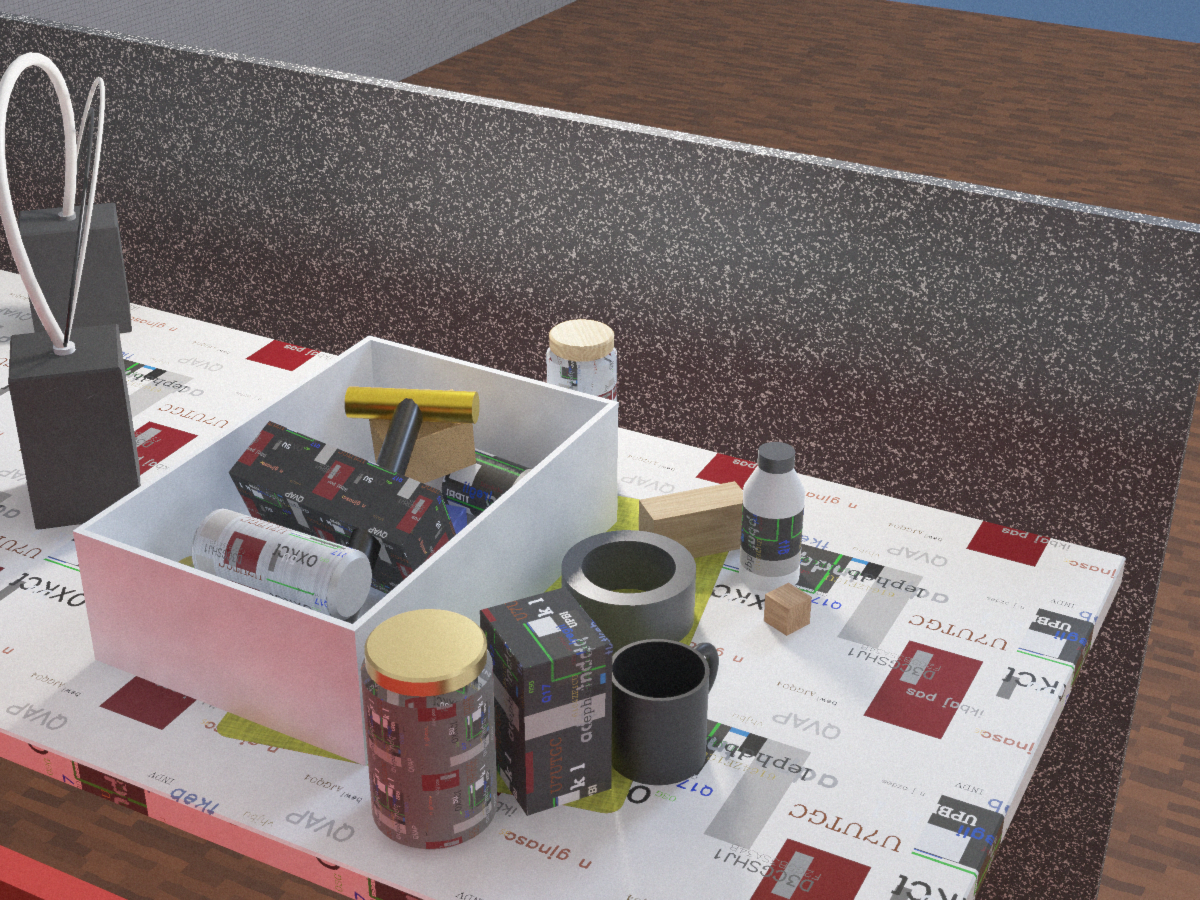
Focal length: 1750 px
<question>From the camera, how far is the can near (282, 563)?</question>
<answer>roughly 1.28 metres</answer>
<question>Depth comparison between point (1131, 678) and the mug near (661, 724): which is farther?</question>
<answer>point (1131, 678)</answer>
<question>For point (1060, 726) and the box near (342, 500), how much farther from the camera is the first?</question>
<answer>roughly 0.46 metres</answer>
